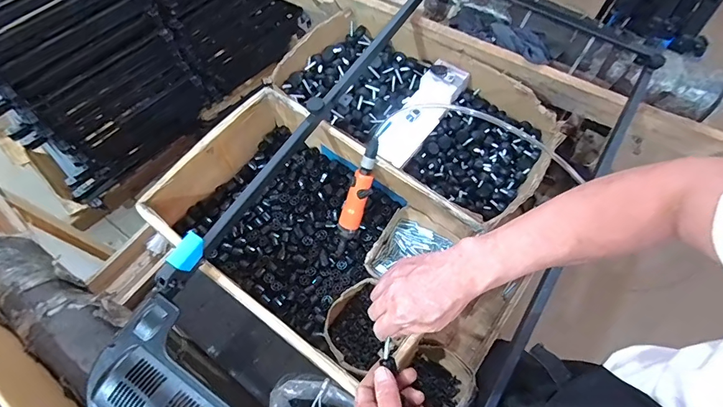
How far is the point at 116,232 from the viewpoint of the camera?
1630 mm

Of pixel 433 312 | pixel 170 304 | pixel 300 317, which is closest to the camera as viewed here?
pixel 433 312

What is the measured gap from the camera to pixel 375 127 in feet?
3.033

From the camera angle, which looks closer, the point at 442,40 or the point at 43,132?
the point at 442,40

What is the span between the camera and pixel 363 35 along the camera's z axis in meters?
1.010

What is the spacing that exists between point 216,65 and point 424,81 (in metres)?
1.268

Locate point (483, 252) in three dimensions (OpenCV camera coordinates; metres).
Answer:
(0.138, 0.056, 0.457)

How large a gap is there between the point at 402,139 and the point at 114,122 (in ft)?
4.188

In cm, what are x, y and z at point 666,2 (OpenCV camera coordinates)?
(60.7, -39.9, 80.4)

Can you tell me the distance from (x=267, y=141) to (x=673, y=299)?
3.818 feet

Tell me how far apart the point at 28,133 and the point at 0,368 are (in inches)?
34.57

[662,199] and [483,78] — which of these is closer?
[662,199]

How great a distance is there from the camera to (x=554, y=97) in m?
0.903

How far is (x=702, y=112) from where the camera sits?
0.801 m

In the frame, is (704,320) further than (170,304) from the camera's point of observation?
Yes

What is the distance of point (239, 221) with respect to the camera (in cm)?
83.0

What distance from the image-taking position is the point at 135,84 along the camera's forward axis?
1.591m

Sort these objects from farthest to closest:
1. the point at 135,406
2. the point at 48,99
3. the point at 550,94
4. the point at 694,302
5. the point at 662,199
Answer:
the point at 48,99 > the point at 694,302 > the point at 550,94 > the point at 135,406 > the point at 662,199

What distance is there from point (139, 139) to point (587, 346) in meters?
1.767

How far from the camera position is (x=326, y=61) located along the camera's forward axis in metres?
0.972

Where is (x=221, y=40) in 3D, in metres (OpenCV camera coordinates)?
(-0.620, -0.725, 1.795)

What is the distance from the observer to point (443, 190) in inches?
32.67

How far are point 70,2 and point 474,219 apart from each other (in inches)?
48.13
